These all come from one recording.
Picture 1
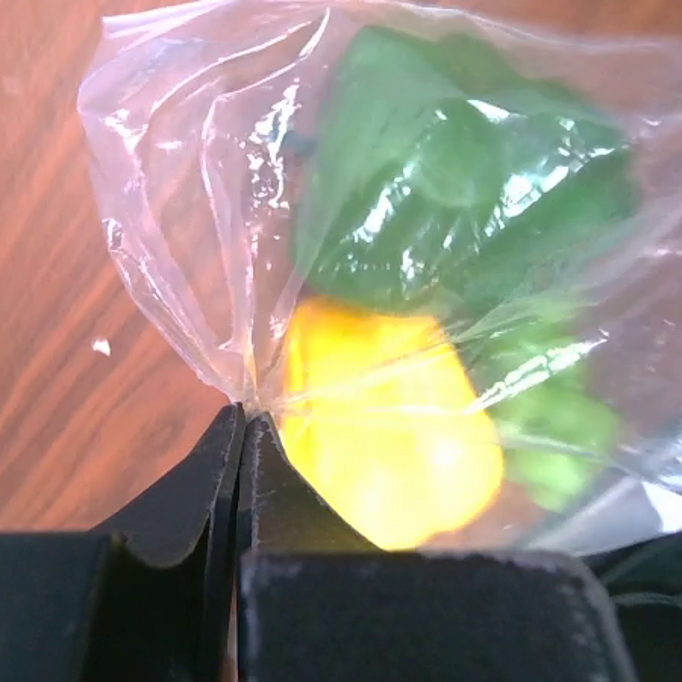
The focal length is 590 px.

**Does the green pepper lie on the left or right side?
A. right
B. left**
A.

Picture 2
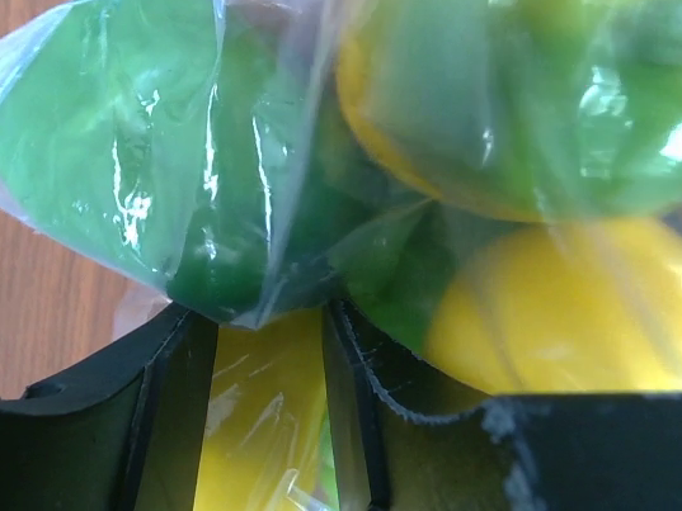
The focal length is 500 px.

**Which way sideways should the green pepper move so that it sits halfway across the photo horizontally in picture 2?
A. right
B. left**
A.

